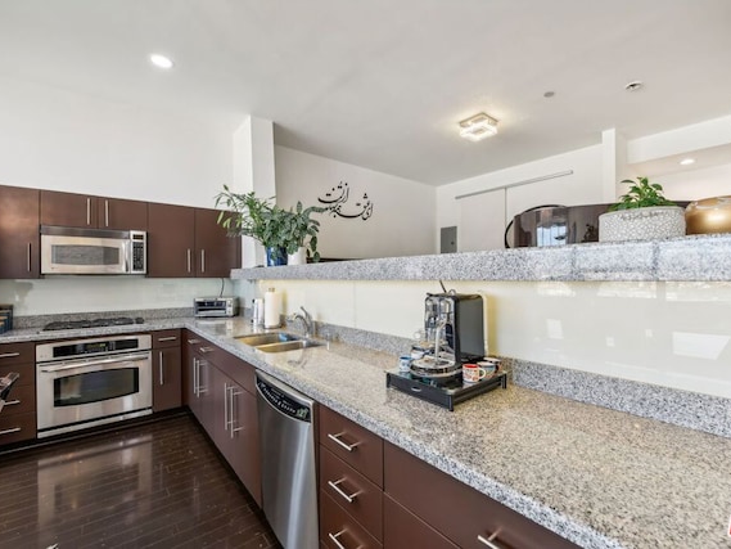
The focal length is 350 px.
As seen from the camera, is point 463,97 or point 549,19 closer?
point 549,19

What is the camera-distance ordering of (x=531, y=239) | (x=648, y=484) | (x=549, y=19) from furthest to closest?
(x=549, y=19) → (x=531, y=239) → (x=648, y=484)

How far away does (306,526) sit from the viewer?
4.41 ft

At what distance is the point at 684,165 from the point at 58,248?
6.21 m

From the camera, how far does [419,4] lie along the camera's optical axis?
2057 mm

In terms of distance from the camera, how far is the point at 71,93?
3.17 meters

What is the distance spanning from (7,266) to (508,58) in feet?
13.3

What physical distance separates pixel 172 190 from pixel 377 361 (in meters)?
3.05

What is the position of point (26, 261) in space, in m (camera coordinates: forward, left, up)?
(2.79, 2.59, 0.10)

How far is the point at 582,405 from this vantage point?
3.37 ft

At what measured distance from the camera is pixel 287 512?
1468 millimetres

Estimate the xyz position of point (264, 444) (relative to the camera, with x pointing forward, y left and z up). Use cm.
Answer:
(165, 47, -79)

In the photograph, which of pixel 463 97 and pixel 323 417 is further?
pixel 463 97

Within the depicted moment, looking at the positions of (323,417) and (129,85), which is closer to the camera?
(323,417)

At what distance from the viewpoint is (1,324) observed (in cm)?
272

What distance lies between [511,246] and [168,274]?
3.01 meters

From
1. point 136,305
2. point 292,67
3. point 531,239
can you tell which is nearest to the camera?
point 531,239

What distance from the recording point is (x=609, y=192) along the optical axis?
148 inches

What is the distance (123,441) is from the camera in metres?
2.75

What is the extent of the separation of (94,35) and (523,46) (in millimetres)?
2894

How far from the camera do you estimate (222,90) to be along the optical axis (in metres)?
3.05

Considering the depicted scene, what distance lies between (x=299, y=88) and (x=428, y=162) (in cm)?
242

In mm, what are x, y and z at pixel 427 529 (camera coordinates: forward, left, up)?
(828, -148, -605)
